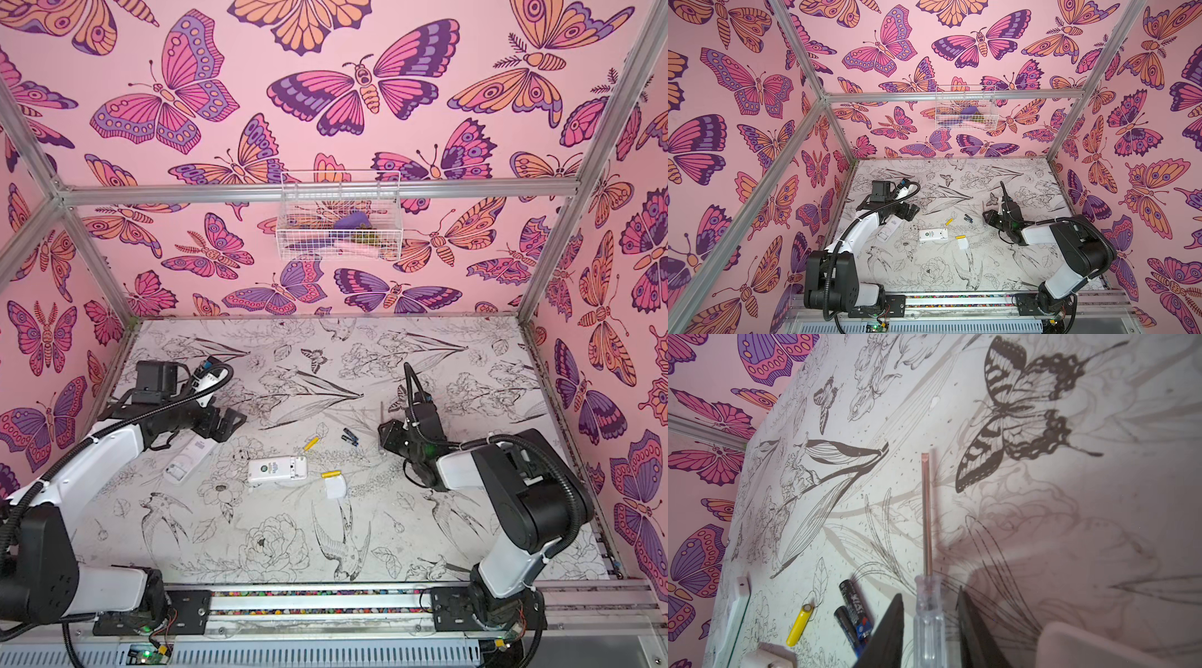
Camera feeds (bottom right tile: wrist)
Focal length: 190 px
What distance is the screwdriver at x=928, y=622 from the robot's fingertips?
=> 8 mm
